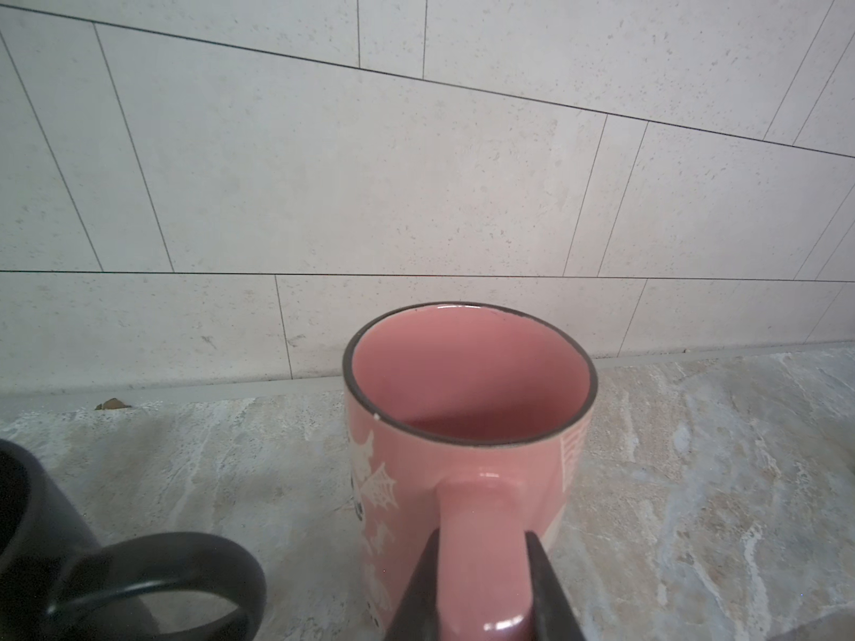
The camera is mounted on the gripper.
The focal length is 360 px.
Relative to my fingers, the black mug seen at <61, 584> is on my left.
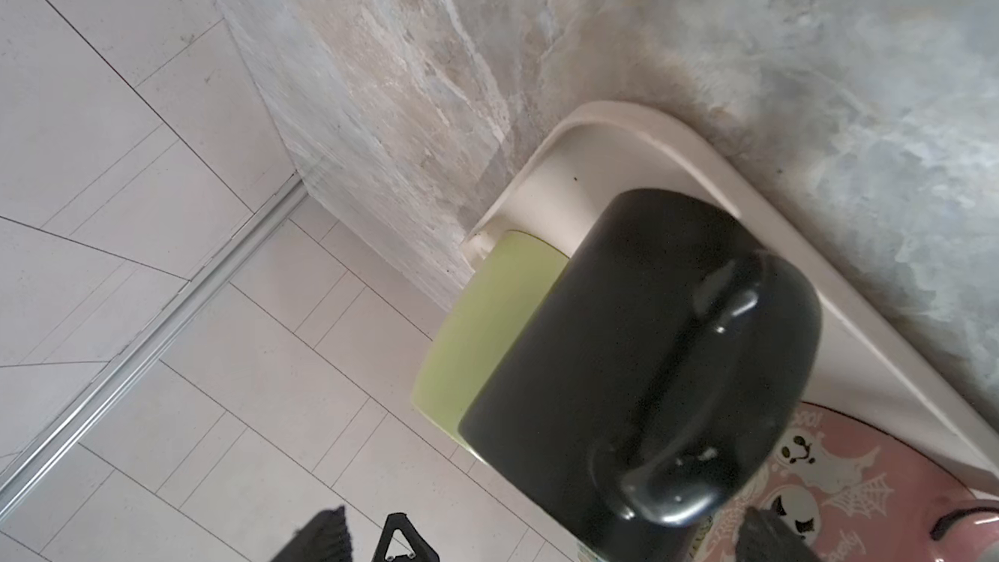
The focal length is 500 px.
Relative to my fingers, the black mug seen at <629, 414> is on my right.
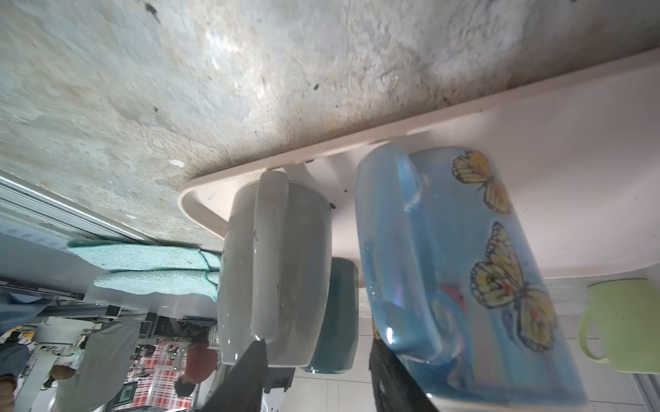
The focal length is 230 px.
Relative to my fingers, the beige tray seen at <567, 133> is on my right.
